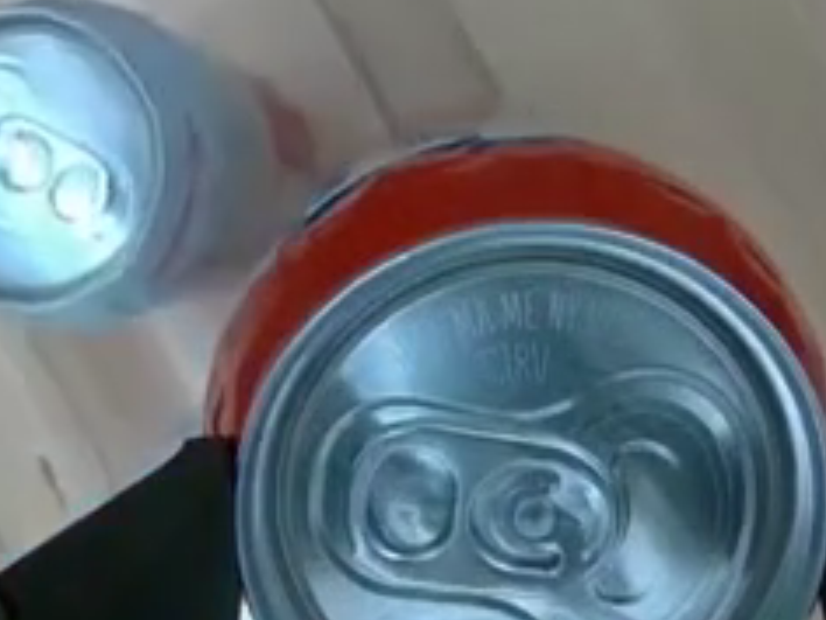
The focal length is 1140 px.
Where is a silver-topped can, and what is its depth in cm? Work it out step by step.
Location: (92, 162)
Edge pixels: (4, 302), (166, 31)
Span in the image = √((166 - 4)² + (302 - 31)²) = 316 px
Actual span ≈ 6.2 cm
Distance from the camera = focal length · actual span / span in the image = 1140 · 6.2 / 316 = 22.4 cm
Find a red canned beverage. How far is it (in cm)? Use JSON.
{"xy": [523, 404], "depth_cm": 10.7}
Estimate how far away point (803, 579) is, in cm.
10.6
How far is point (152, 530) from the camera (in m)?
0.085
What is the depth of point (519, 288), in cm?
10.6
